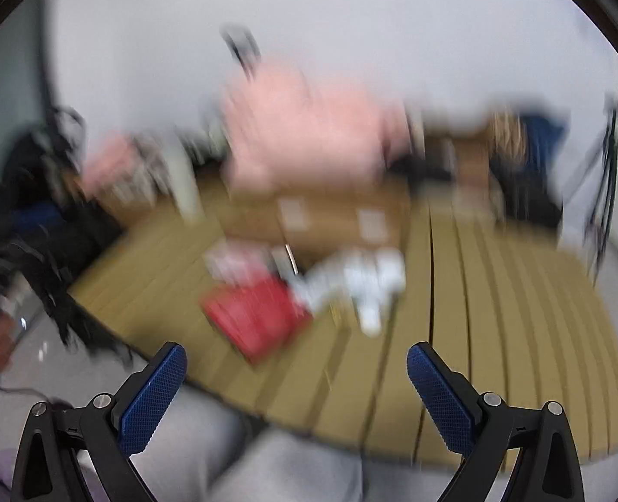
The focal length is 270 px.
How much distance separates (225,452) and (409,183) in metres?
0.645

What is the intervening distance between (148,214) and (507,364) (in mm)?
1010

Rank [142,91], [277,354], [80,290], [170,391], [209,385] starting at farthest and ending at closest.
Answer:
[142,91], [80,290], [277,354], [209,385], [170,391]

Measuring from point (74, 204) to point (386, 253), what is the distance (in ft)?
3.532

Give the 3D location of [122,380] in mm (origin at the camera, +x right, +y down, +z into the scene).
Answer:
(-685, 470, 716)

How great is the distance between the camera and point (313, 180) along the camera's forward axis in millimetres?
577

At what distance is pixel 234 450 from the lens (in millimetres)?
259

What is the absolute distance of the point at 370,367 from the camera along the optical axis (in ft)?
0.931

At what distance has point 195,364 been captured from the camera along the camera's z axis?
295 millimetres

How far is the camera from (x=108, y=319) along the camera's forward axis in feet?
1.178

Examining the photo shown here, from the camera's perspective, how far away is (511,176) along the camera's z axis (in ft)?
1.845

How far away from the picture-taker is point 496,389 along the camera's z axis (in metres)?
0.229

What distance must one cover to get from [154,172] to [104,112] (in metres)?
1.231

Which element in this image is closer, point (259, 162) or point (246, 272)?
point (246, 272)

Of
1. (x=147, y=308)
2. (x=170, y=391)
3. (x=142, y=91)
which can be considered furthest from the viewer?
(x=142, y=91)

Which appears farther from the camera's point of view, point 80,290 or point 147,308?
point 80,290

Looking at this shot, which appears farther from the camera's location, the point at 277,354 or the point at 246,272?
the point at 246,272

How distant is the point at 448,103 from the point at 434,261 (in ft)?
2.507

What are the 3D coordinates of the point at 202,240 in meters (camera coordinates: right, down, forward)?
(-0.226, -0.023, 0.532)

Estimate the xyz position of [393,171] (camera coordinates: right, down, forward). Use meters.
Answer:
(0.213, -0.202, 0.626)

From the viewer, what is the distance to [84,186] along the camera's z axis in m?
1.029

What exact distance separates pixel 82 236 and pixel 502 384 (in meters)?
1.129

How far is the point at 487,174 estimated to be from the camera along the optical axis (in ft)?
2.038
